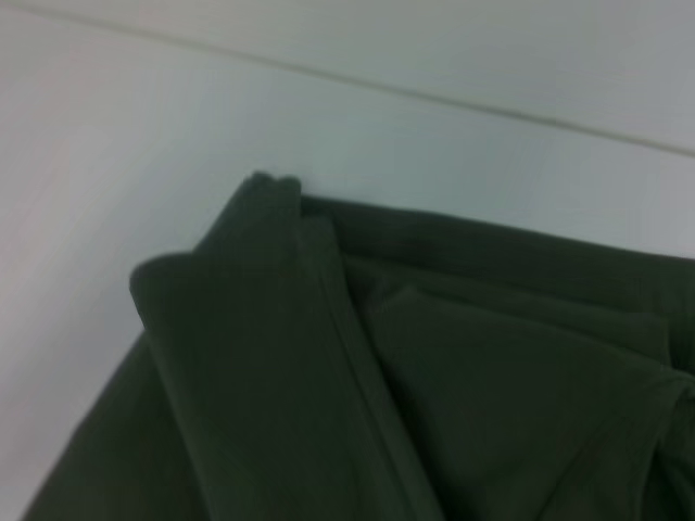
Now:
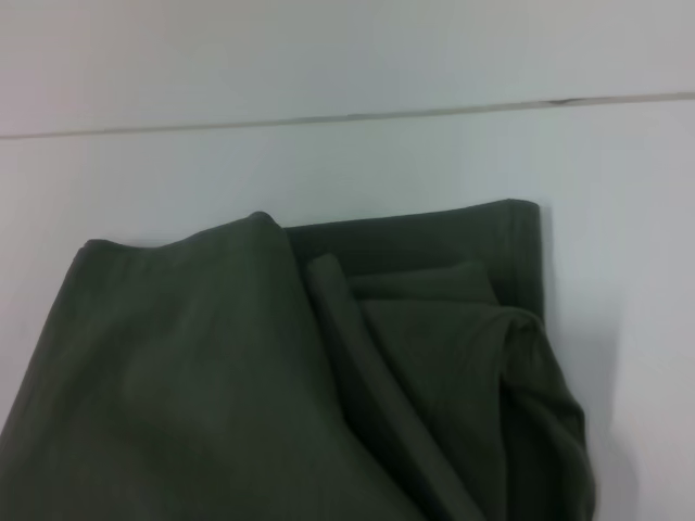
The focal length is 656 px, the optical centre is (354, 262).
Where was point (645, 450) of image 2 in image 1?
out of view
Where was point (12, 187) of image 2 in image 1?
[198, 93]
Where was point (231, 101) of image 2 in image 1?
[431, 70]
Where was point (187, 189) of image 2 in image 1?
[365, 147]
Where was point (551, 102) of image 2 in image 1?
out of view
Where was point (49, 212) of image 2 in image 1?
[228, 128]
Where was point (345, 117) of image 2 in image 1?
[546, 121]
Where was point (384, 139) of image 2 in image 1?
[583, 156]
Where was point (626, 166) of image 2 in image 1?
out of view
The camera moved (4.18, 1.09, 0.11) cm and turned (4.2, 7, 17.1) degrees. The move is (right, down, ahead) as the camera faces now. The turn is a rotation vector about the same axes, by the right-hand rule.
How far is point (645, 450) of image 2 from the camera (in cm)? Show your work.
Match in image 1: out of view, so can't triangulate
Depth ≈ 23.4 cm
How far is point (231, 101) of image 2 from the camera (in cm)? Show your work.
Match in image 1: (431, 70)
Lens distortion: small
With the camera's turn undone = (431, 70) rotated by (-4.2, -7, -17.1) degrees = (299, 119)
Shift in x = 299 - 231 = 68 px
Pixels from centre = 299 - 354 = -55 px
Depth = (focal length * move right - pixels from centre * move ahead) / shift = (656 * 4.18 - (-55) * 0.11) / 68 = (2742.08 - (-6.05)) / 68 = 2748.13 / 68 = 40.4 cm
